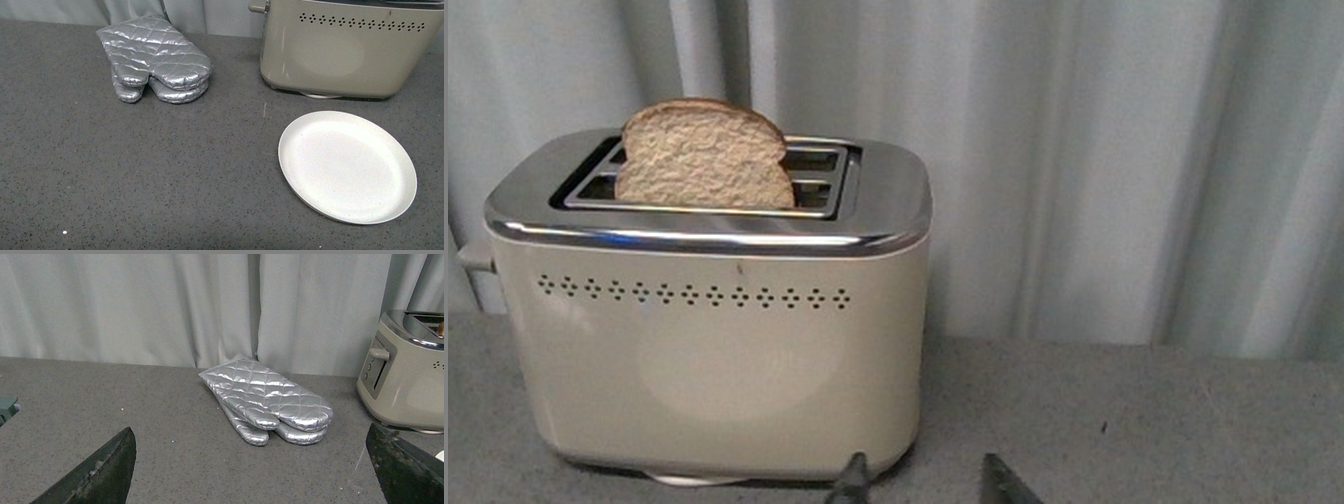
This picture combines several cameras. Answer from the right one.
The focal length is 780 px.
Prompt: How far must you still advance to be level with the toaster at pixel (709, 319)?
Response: 11.1 in

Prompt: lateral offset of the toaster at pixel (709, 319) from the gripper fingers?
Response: 3.2 in left

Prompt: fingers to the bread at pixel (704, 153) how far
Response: 14.1 in

